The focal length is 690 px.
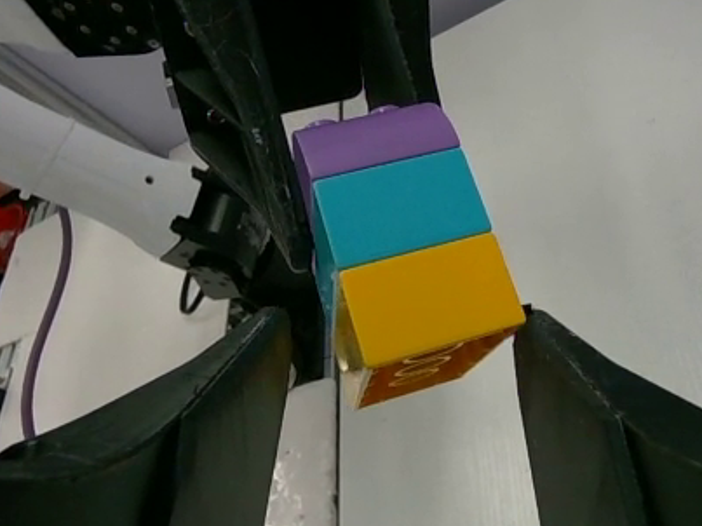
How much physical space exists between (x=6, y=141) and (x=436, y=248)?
421 mm

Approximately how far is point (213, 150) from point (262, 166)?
0.049 metres

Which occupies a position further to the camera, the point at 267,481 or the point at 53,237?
the point at 53,237

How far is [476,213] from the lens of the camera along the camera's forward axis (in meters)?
0.133

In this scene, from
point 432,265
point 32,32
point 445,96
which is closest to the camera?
point 432,265

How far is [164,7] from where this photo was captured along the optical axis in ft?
0.629

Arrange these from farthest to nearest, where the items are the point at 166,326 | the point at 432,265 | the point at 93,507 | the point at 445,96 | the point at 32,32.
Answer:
the point at 166,326, the point at 445,96, the point at 32,32, the point at 432,265, the point at 93,507

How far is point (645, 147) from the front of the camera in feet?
1.613

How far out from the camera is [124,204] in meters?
0.505

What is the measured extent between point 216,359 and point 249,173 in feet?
0.318

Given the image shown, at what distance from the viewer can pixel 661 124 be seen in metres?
0.492

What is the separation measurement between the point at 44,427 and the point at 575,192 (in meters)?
0.623

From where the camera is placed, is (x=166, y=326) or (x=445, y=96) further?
(x=166, y=326)

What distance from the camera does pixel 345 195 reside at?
5.27 inches

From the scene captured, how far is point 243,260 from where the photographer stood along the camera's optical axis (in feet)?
1.760

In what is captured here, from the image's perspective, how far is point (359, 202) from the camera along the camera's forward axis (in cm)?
13.3

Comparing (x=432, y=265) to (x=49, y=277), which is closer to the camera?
(x=432, y=265)

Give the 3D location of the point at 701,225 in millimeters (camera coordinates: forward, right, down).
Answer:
(440, 233, -25)

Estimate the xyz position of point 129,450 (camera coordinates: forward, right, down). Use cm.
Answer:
(7.5, -2.3, 2.0)

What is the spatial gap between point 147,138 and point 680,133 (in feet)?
2.123

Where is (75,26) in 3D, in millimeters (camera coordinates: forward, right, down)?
(312, -124, -107)

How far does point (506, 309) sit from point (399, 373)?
2.8 centimetres

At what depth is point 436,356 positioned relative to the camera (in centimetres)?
13.4
